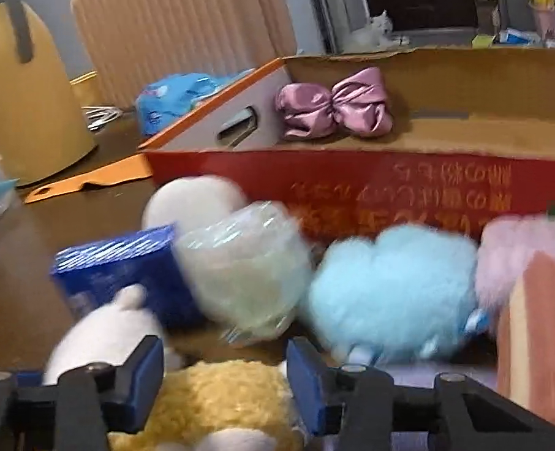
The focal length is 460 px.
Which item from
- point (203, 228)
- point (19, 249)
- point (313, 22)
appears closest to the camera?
point (203, 228)

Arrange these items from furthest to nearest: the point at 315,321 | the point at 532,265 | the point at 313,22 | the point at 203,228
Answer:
the point at 313,22 > the point at 203,228 > the point at 315,321 > the point at 532,265

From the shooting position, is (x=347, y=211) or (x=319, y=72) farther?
(x=319, y=72)

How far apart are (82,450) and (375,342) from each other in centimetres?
13.8

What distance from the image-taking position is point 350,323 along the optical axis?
0.19m

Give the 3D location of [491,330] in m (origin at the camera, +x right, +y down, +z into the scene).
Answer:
(0.094, 0.044, 0.178)

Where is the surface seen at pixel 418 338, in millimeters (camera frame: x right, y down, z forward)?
(57, 44, 173)

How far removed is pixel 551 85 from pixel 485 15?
4.34 meters

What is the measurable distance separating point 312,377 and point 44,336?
231 mm

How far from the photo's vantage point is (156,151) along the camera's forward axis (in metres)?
0.30

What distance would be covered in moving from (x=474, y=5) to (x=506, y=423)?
4.80 m

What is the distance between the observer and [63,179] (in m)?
0.52

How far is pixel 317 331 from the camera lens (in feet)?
0.67

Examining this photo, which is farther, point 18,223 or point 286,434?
point 18,223

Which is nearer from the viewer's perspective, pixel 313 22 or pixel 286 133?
pixel 286 133

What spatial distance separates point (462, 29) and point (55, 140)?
14.715 feet

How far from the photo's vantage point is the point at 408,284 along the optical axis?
186mm

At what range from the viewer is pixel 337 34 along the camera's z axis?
12.241ft

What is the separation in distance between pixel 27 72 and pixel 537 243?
1.826ft

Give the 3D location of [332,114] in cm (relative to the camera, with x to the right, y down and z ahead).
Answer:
(5.2, -10.2, 41.1)

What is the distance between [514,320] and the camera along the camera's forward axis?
13.4cm

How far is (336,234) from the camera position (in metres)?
0.27

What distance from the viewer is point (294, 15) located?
303.2 cm
